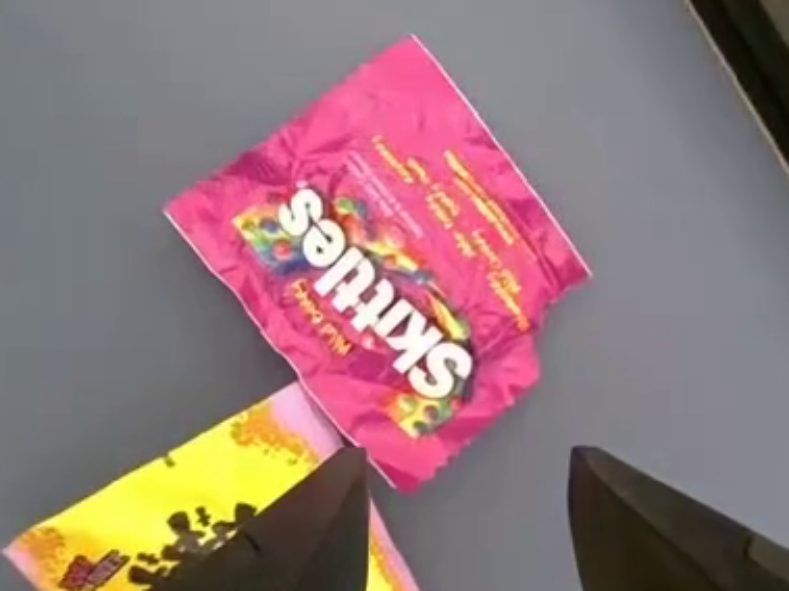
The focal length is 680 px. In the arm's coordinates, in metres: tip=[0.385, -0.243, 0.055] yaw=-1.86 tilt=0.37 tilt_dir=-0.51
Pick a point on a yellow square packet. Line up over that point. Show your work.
Yellow square packet: pixel (169, 510)
Going straight down, the gripper lands at: (438, 439)
Gap right in the image ≈ -0.060 m
Gap up in the image ≈ -0.015 m
Image right, in the arm's axes = (cos(yaw), sin(yaw)) = (cos(-1.86), sin(-1.86)) = (-0.285, -0.958)
Image up, in the arm's axes = (-sin(yaw), cos(yaw)) = (0.958, -0.285)
Move = gap right * image right + gap up * image up = -0.060 * (-0.285, -0.958) + (-0.015) * (0.958, -0.285) = (0.003, 0.062) m
New position = tip + move = (0.385, -0.243) + (0.003, 0.062) = (0.388, -0.181) m
Length of the move = sqrt(0.003^2 + 0.062^2) = 0.062 m
Lined up before the move (within 0.02 m)? 0.062 >= 0.02, so no
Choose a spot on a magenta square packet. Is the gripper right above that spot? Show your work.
Magenta square packet: pixel (373, 229)
Going straight down, the gripper lands at: (438, 439)
Gap right in the image ≈ -0.016 m
Gap up in the image ≈ 0.049 m
Image right, in the arm's axes = (cos(yaw), sin(yaw)) = (cos(-1.86), sin(-1.86)) = (-0.285, -0.958)
Image up, in the arm's axes = (-sin(yaw), cos(yaw)) = (0.958, -0.285)
Move = gap right * image right + gap up * image up = -0.016 * (-0.285, -0.958) + 0.049 * (0.958, -0.285) = (0.052, 0.001) m
New position = tip + move = (0.385, -0.243) + (0.052, 0.001) = (0.437, -0.242) m
Length of the move = sqrt(0.052^2 + 0.001^2) = 0.052 m
Lined up (within 0.02 m)? 0.052 >= 0.02, so no
